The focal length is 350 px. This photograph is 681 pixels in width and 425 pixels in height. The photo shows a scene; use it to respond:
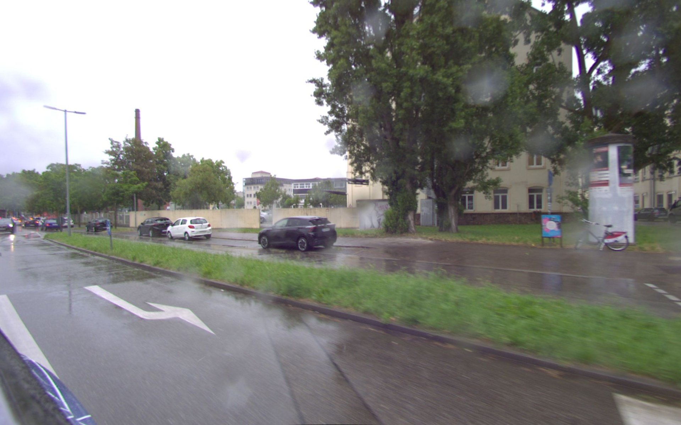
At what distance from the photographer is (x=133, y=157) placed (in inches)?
1934

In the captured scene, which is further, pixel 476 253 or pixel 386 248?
pixel 386 248

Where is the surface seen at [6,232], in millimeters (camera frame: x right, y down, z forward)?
(-32479, 2074, 34920)

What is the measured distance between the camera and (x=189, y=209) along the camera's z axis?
38969 millimetres

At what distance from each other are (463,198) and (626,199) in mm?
8074

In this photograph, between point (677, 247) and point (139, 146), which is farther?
point (139, 146)

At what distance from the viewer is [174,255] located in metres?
12.0

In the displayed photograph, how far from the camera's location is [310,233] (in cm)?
1517

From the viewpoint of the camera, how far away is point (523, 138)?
1657 centimetres

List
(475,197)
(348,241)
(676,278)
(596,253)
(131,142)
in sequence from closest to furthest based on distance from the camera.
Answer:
(676,278), (596,253), (348,241), (475,197), (131,142)

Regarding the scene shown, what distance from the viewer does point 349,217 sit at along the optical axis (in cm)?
3164

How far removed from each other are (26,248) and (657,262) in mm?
26219

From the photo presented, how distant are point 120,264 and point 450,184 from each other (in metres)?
15.5

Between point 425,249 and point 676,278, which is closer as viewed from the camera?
point 676,278

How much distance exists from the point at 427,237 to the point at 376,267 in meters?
9.62

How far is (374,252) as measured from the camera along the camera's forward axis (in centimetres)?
1415

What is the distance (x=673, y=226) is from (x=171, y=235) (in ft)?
104

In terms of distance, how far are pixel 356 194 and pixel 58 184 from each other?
45502mm

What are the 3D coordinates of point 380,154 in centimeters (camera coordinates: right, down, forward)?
(245, -296, 1912)

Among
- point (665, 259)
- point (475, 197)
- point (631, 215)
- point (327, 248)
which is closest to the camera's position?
point (665, 259)

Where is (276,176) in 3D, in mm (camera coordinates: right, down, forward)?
(-6959, -3957, 41572)

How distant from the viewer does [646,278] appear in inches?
326

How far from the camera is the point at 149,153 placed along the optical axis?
51.2m
